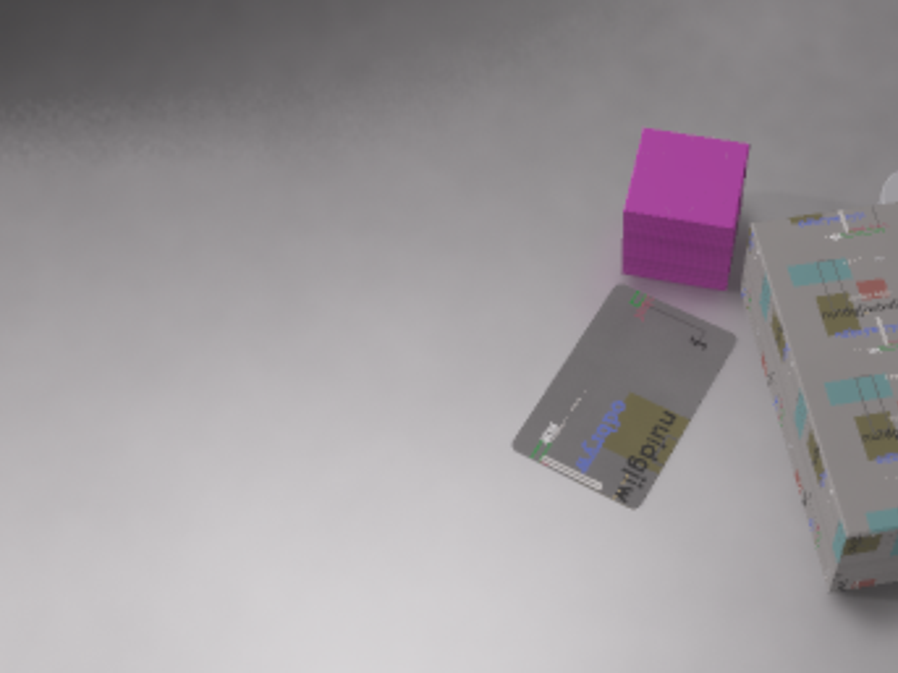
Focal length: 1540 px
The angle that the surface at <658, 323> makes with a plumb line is 90 degrees.
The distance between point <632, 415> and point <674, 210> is 3.1 inches.
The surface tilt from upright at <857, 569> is 0 degrees.
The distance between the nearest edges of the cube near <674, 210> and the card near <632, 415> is 0.2 inches.
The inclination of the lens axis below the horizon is 57 degrees.
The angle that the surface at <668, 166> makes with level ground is 0 degrees.
